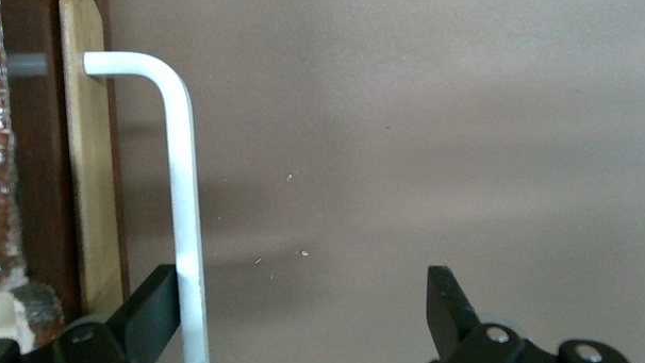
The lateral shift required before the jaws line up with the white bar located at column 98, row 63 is 7 centimetres left.
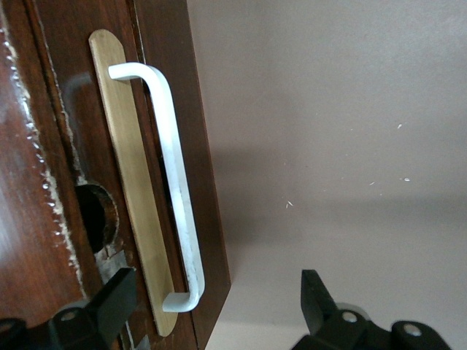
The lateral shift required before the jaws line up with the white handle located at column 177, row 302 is 3 centimetres left.
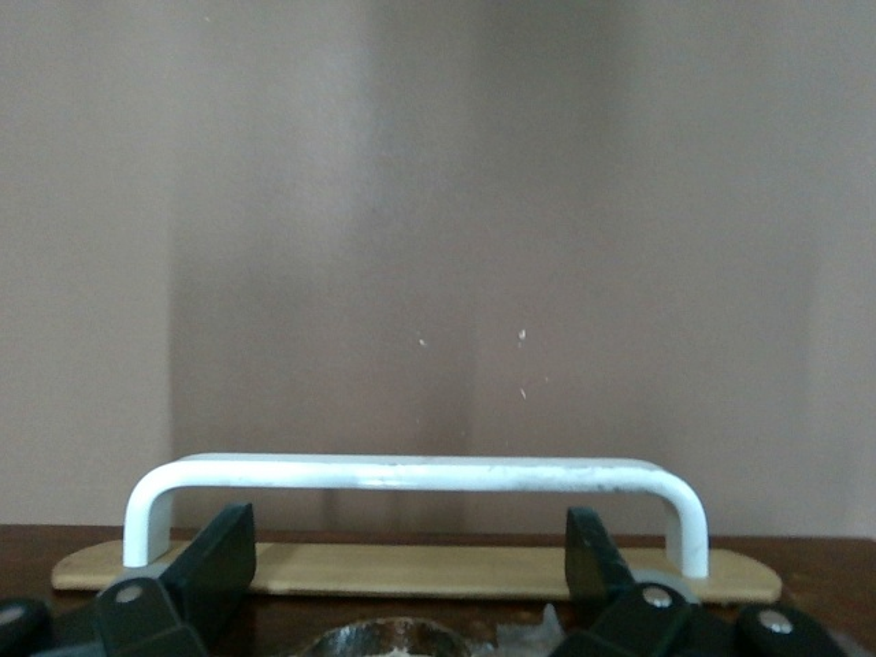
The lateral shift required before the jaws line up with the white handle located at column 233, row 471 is 5 centimetres left.
